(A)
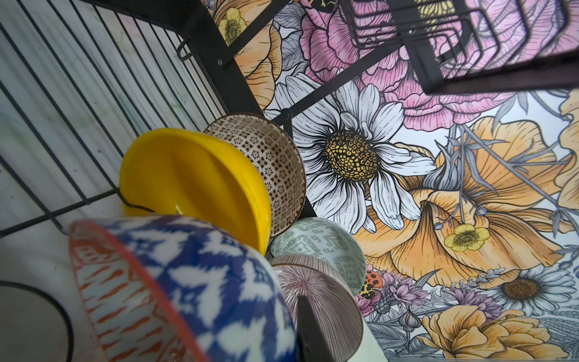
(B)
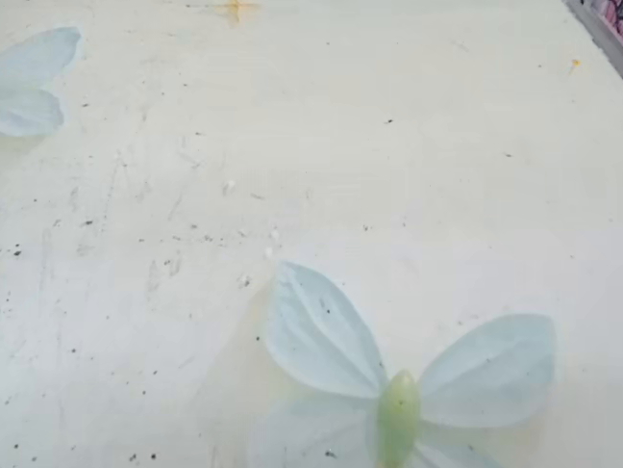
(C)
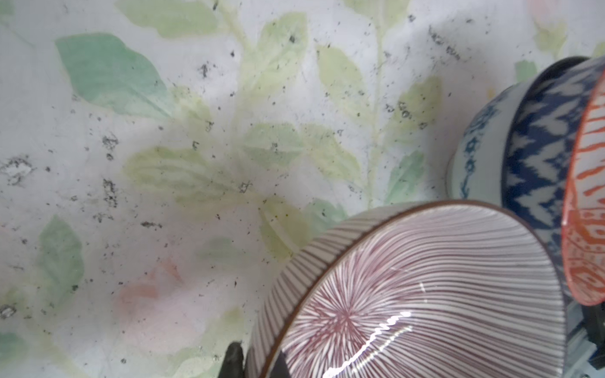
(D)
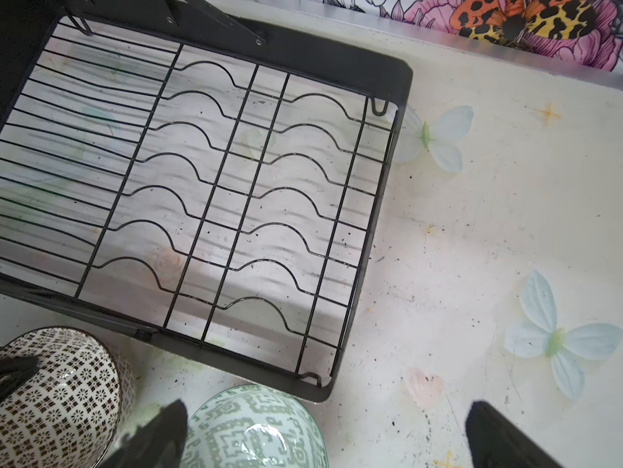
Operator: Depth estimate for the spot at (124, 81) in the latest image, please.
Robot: About 34.8cm
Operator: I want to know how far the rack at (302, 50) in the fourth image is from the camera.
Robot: About 29.3cm
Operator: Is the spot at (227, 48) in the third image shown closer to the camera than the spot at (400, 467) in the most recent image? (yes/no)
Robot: Yes
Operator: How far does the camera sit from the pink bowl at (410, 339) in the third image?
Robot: About 13.6cm
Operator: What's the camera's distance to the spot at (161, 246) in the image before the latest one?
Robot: About 13.2cm
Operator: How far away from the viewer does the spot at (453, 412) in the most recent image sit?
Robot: About 25.5cm
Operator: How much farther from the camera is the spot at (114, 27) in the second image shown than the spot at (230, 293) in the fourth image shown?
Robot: 5.2cm
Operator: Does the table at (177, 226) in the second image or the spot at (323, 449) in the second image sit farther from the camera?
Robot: The table at (177, 226) in the second image
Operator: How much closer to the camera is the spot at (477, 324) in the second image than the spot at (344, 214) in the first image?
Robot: 19.1cm
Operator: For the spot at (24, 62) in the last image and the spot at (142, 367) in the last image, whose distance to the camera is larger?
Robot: The spot at (24, 62) in the last image
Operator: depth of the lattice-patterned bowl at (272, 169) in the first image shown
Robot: About 18.0cm
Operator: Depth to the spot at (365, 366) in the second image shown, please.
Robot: About 22.5cm
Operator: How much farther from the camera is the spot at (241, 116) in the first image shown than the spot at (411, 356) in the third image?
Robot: 3.9cm
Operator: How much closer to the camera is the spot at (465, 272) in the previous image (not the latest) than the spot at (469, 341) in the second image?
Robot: 11.5cm
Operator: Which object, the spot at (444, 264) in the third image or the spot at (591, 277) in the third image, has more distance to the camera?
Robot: The spot at (591, 277) in the third image
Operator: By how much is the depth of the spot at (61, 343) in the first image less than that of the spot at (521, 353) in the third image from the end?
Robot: 11.9cm
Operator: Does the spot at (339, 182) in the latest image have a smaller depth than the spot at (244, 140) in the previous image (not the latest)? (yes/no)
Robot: No
